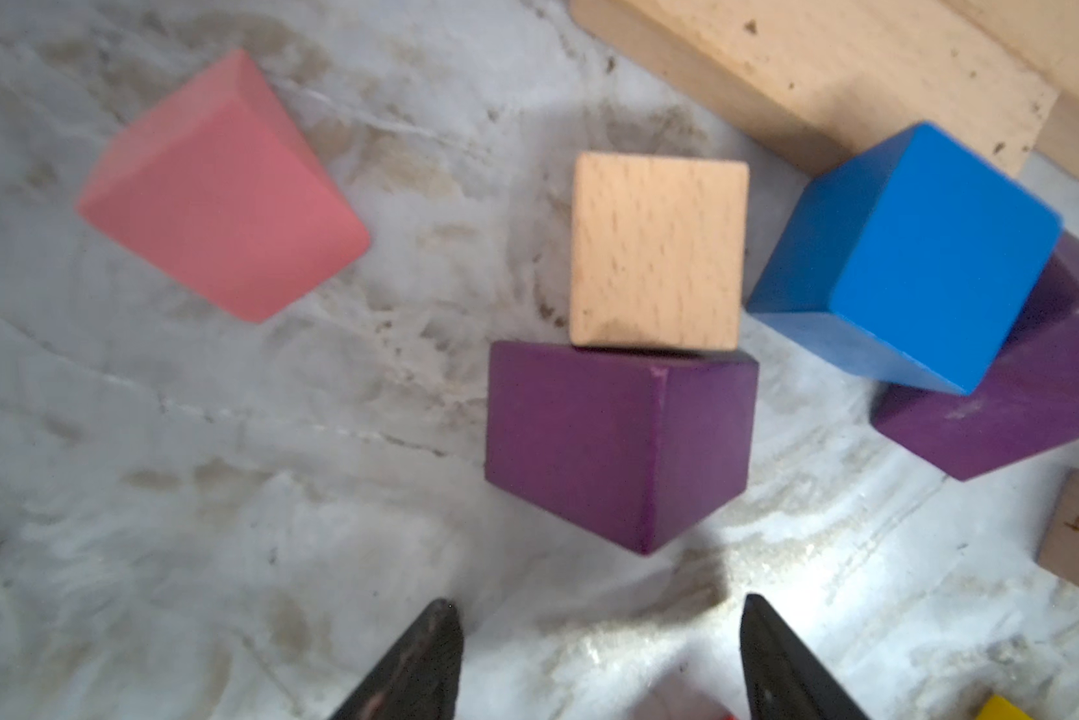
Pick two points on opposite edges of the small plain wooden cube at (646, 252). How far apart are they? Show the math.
Real size: about 2.8 cm
Opposite edges: (572, 248), (743, 258)
Apparent size = sqrt((743 - 572)^2 + (258 - 248)^2) = 171 px
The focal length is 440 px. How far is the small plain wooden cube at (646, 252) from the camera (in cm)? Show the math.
Distance = focal length * real size / apparent size = 440 * 2.8 / 171 = 7.2 cm
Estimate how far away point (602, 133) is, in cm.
8.4
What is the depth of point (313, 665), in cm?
8.9
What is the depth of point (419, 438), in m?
0.087
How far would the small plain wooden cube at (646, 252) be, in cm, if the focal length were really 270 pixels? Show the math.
Distance = focal length * real size / apparent size = 270 * 2.8 / 171 = 4.4 cm
